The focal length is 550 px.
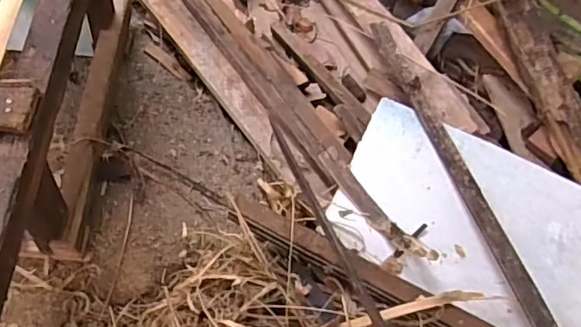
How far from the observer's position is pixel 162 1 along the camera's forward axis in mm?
1119

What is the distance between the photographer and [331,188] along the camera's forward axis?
3.120ft

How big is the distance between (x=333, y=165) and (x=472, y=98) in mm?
361

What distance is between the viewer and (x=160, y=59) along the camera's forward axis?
1.095 meters

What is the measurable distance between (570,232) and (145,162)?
2.311 ft

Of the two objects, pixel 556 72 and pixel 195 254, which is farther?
pixel 556 72

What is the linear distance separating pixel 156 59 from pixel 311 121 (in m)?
0.351

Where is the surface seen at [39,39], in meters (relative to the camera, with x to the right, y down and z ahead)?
(-0.317, -0.157, 0.662)

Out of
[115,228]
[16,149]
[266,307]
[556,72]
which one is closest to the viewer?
[16,149]

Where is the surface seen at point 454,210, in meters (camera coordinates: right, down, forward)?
(0.255, 0.075, 0.902)

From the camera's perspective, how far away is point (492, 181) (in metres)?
0.944

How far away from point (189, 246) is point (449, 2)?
2.251 ft

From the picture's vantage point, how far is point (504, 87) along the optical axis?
43.01 inches

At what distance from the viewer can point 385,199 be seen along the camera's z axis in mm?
940

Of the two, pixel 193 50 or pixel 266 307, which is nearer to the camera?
pixel 266 307

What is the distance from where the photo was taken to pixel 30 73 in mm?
629

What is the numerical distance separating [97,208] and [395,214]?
50.2cm

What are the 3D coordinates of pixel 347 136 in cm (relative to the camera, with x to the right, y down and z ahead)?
(10.1, -4.9, 102.6)

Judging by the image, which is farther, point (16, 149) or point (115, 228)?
point (115, 228)

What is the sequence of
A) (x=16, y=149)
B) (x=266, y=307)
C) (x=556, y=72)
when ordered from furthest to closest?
(x=556, y=72) > (x=266, y=307) > (x=16, y=149)

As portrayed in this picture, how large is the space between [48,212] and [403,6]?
2.553ft

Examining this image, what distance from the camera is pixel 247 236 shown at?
83.5cm

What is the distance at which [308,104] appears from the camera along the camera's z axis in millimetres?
1018
